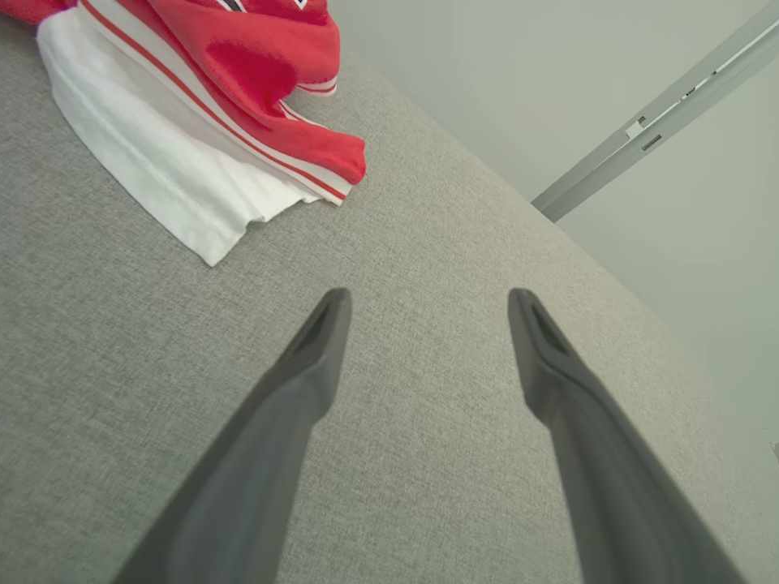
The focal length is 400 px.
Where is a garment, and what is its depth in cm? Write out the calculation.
Position in the image: (200, 183)
Opposite edges: (42, 56), (251, 221)
Apparent size = √((251 − 42)² + (221 − 56)²) = 266 px
Physical size ≈ 12.3 cm
Distance = focal length × physical size ÷ apparent size = 400 × 12.3 ÷ 266 = 18.5 cm
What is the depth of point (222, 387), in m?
0.165
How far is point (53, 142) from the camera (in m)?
0.169
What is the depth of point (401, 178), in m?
0.318
